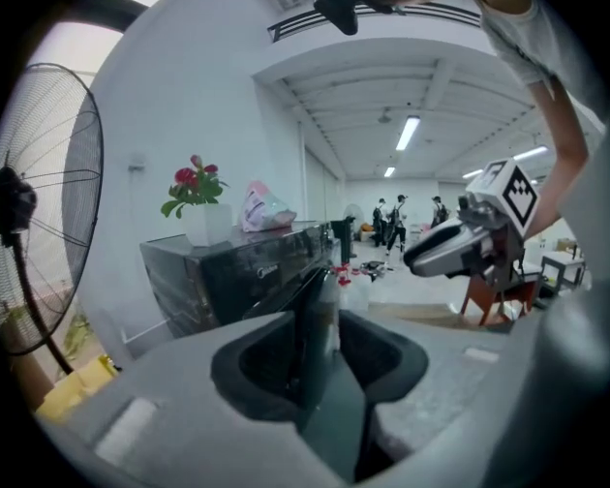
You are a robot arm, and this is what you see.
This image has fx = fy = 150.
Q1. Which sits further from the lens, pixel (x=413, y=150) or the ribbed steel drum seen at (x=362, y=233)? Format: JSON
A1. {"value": null}

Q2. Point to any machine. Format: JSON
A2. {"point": [240, 276]}

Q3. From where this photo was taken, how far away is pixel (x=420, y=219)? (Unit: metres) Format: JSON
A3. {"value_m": 4.25}

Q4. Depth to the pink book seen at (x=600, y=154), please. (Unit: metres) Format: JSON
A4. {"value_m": null}

